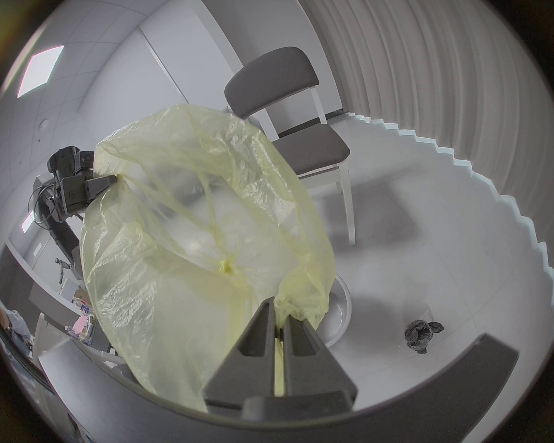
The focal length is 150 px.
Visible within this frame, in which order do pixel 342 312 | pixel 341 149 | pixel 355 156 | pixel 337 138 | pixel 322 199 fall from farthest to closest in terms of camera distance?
pixel 355 156
pixel 322 199
pixel 342 312
pixel 337 138
pixel 341 149

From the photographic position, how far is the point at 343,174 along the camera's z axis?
388 mm

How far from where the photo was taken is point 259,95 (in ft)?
1.668

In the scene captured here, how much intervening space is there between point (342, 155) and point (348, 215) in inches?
9.43

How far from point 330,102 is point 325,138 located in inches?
84.09

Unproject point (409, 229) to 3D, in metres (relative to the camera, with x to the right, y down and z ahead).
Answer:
(0.588, 0.032, 0.527)

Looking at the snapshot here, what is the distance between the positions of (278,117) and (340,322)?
2.402 metres

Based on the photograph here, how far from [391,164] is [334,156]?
0.834m

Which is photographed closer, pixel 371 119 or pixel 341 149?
pixel 341 149

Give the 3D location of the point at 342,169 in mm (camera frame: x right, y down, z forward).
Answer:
(182, -144, 377)

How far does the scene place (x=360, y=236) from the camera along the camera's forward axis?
627 mm

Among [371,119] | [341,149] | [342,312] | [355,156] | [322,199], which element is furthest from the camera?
[371,119]

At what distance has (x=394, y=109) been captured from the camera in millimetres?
955

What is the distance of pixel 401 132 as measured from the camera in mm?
1016

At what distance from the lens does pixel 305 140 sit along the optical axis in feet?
1.531

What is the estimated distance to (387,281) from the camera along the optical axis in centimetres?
45.6

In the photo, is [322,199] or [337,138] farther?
[322,199]

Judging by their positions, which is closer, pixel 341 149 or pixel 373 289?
pixel 341 149

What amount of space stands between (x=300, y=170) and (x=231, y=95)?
51.6 cm

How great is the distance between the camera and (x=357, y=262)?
0.561m

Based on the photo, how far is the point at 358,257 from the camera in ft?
1.880

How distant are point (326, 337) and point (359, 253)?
1.168ft

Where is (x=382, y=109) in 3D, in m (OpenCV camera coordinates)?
(1.072, -1.135, 1.082)
